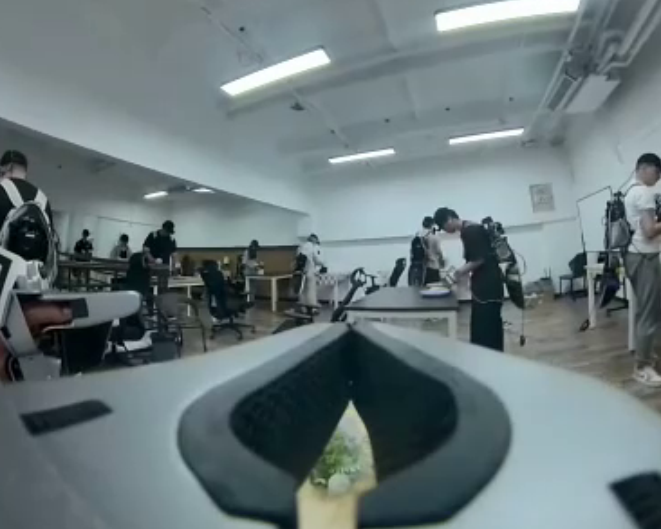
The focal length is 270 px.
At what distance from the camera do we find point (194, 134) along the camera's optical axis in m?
3.380

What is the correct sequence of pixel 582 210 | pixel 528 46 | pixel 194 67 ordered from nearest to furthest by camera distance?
pixel 528 46 → pixel 194 67 → pixel 582 210

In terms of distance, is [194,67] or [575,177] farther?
[575,177]

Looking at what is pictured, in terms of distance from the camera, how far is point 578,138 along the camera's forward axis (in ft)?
10.290

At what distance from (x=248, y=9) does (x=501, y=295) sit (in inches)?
142.83

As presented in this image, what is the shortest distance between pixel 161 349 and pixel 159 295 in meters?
0.660

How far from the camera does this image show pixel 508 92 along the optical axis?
3009 mm

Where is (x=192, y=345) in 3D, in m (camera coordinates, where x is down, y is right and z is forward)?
(1.074, -1.715, 3.359)

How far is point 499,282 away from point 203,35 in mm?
3893

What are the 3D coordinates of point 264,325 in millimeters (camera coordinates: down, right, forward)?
(994, -1041, 4443)

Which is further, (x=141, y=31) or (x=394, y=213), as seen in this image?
(x=394, y=213)

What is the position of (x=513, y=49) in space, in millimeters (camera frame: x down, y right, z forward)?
(-2225, 2024, 1976)

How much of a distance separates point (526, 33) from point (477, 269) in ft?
8.364

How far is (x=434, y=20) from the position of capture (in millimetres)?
2029

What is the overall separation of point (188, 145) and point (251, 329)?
2.823 meters

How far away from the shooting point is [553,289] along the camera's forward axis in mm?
4105

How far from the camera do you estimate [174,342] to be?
281.7cm

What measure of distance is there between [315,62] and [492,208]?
413.9 cm

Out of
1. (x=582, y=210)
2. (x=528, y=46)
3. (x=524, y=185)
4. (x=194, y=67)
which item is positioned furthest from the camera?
(x=524, y=185)

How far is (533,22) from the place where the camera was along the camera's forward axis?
5.444 ft

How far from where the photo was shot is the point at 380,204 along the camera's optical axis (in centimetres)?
529.0

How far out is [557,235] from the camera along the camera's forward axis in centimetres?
404.8

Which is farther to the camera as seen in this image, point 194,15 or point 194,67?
point 194,67
